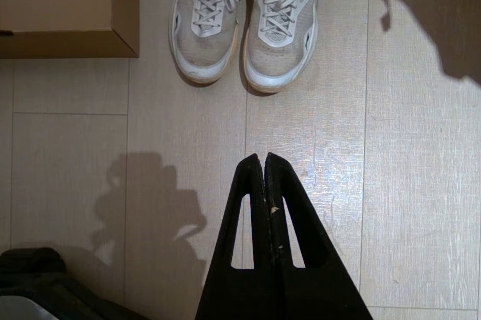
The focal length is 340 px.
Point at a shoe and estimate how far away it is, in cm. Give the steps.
Position in the image: (204, 23)
Endpoints: (169, 31), (237, 36)
Apparent size = √((237 - 169)² + (36 - 31)²) = 68 px
True size ≈ 11.1 cm
Distance from the camera = focal length × true size / apparent size = 340 × 11.1 / 68 = 55.5 cm
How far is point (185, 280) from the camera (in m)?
0.590
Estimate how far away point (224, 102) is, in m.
0.582
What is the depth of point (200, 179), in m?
0.586
